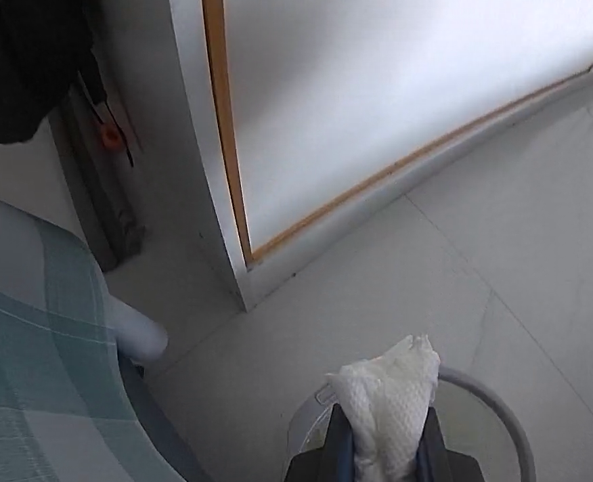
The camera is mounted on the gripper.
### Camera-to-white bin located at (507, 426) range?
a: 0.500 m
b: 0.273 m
b

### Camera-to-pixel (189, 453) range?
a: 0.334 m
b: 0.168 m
a

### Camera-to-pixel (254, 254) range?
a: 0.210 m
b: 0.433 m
b

